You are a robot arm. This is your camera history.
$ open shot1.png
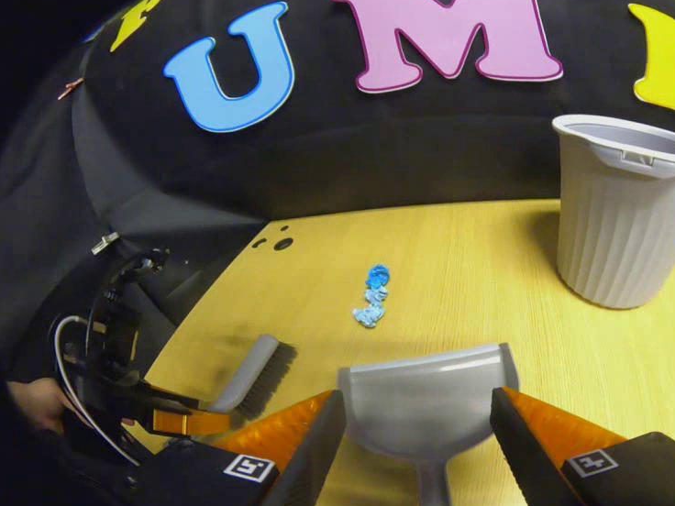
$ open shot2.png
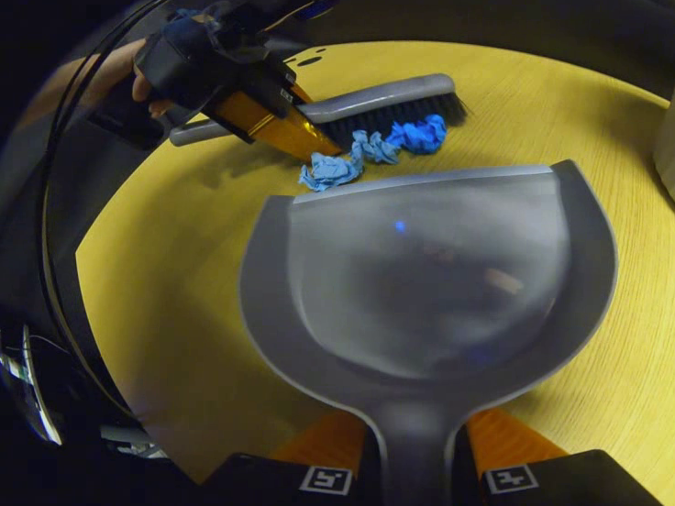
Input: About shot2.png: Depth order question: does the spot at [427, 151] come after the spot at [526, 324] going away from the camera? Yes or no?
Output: yes
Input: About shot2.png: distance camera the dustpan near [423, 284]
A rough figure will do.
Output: From the look of it, the dustpan near [423, 284] is 6 inches from the camera.
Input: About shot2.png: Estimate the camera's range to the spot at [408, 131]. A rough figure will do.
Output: The distance from the camera to the spot at [408, 131] is 8 inches.
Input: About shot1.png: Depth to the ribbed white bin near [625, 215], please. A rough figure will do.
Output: The depth of the ribbed white bin near [625, 215] is 7 inches.
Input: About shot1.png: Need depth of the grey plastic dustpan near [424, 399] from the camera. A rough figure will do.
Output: The grey plastic dustpan near [424, 399] appears at a camera distance of 11 inches.
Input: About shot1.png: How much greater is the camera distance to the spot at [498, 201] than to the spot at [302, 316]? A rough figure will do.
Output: Behind the spot at [302, 316], at a greater camera distance, sits the spot at [498, 201], by 4 inches.
